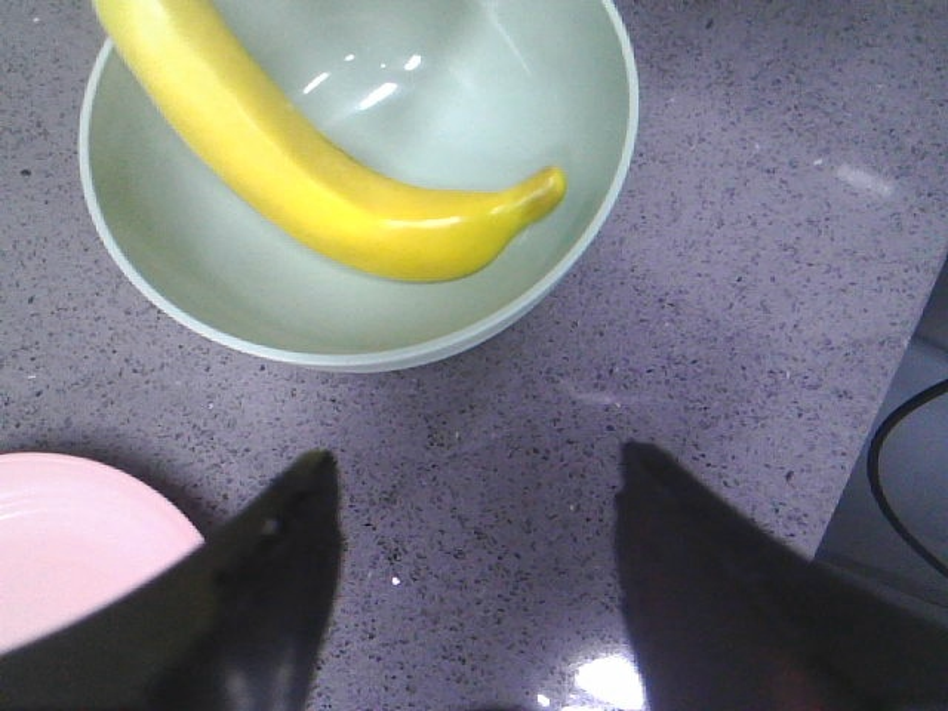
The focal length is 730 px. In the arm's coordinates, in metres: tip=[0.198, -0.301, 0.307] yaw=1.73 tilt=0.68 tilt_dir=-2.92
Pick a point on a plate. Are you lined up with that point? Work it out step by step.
Plate: pixel (86, 532)
Spot straight below the gripper: (479, 556)
Error right in the image ≈ -0.158 m
Error up in the image ≈ 0.006 m
Image right, in the arm's axes = (cos(yaw), sin(yaw)) = (cos(1.73), sin(1.73)) = (-0.159, 0.987)
Image up, in the arm's axes = (-sin(yaw), cos(yaw)) = (-0.987, -0.159)
Move = error right · image right + error up · image up = -0.158 · (-0.159, 0.987) + 0.006 · (-0.987, -0.159) = (0.019, -0.157) m
New position = tip + move = (0.198, -0.301) + (0.019, -0.157) = (0.217, -0.458) m
Length of the move = √(0.019² + (-0.157)²) = 0.158 m
Lined up (within 0.02 m)? 0.158 ≥ 0.02, so no
